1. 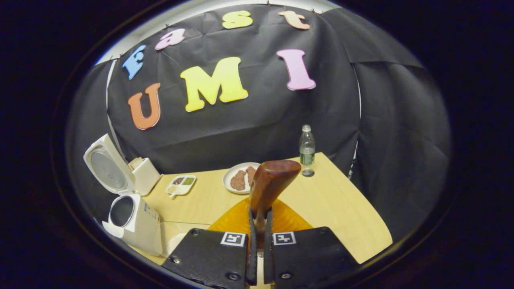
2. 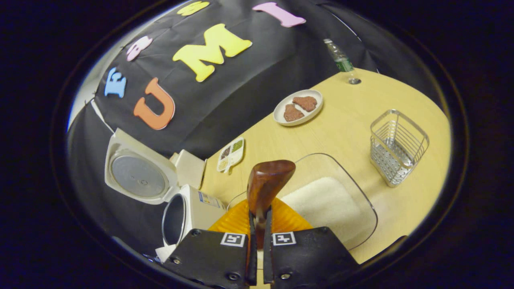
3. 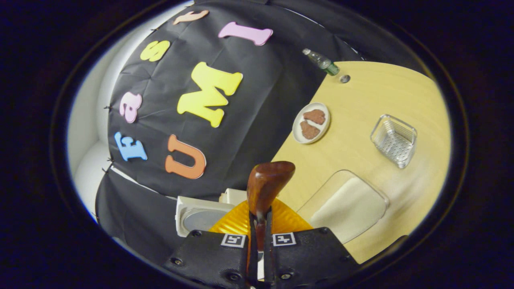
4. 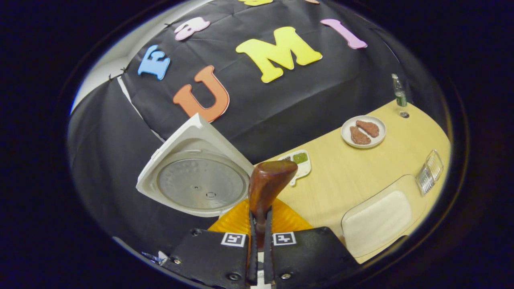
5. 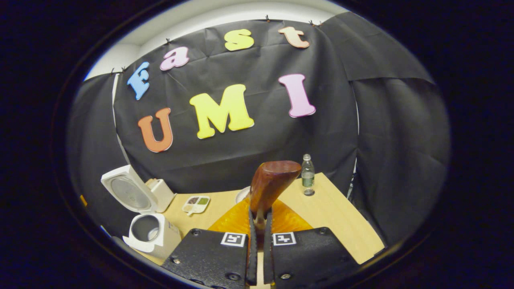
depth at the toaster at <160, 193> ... 57.0 centimetres
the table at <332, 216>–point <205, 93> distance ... 98.4 centimetres
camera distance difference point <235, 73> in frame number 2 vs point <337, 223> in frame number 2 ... 38.6 centimetres
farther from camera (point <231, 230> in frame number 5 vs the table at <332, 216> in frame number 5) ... The table at <332, 216> in frame number 5
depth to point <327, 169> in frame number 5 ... 84.8 centimetres
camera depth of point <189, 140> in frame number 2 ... 73.9 centimetres
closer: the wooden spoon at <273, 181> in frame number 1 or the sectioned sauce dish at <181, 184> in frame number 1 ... The wooden spoon
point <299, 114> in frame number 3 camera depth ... 61.2 centimetres
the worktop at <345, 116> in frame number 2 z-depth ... 30.7 centimetres
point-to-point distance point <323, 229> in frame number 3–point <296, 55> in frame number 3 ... 83.7 centimetres
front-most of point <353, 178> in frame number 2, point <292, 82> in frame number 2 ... Point <353, 178> in frame number 2
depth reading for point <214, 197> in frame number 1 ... 46.3 centimetres
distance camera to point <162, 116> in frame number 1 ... 62.4 centimetres
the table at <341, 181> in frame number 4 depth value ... 35.4 centimetres
